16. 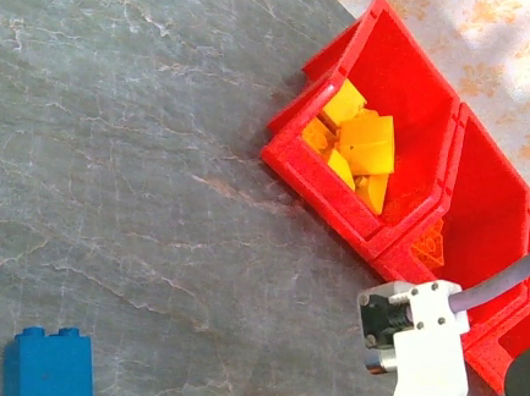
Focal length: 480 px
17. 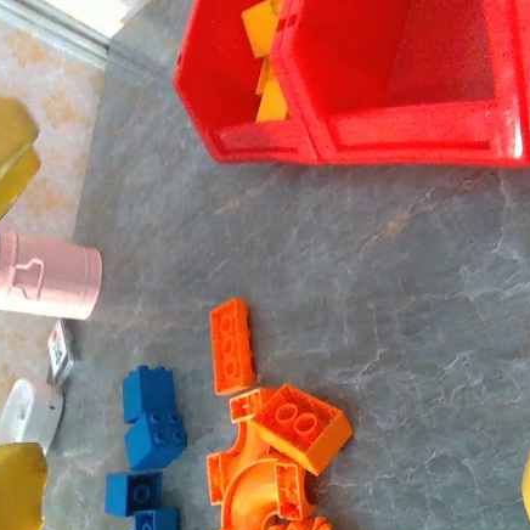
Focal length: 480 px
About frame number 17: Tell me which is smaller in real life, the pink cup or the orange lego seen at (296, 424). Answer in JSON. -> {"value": "orange lego"}
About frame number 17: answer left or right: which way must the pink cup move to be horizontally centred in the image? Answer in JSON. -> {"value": "right"}
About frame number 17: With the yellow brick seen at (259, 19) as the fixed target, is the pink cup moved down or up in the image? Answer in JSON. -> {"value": "up"}
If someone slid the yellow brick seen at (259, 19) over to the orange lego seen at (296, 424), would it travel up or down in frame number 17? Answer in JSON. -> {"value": "down"}
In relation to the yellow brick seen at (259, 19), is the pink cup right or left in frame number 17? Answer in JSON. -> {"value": "left"}
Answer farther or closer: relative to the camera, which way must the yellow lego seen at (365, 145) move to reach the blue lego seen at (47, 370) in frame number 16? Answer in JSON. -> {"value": "closer"}
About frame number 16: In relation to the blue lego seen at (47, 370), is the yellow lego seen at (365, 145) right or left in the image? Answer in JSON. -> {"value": "right"}
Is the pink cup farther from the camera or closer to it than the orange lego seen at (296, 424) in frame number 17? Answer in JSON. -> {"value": "farther"}
